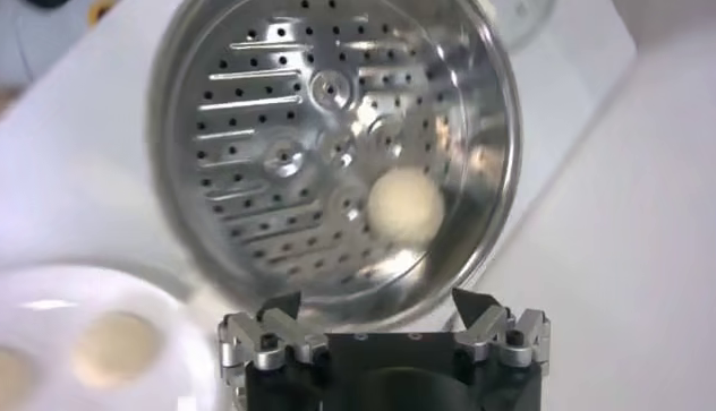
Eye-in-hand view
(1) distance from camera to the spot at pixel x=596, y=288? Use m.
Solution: 0.472 m
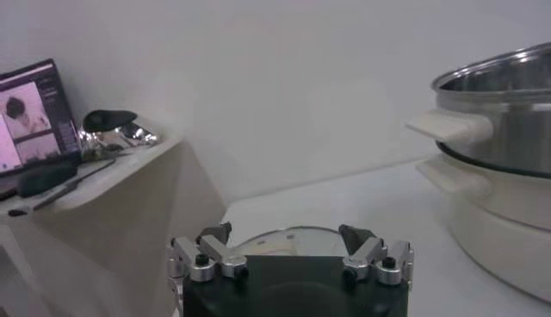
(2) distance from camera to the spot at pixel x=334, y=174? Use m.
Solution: 0.708 m
